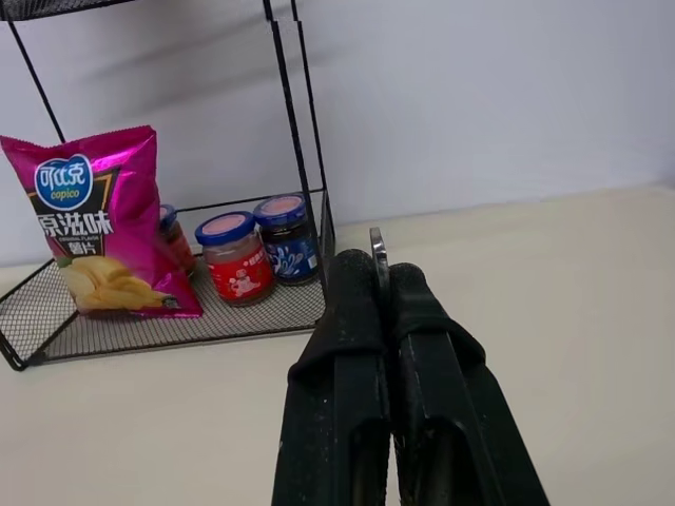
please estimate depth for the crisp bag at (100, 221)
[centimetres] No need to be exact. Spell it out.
thirty-seven centimetres
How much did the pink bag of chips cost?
Can't tell from the photo.
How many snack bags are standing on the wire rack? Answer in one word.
One
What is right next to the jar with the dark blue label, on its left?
A jar with a red label and a blue lid is right next to it.
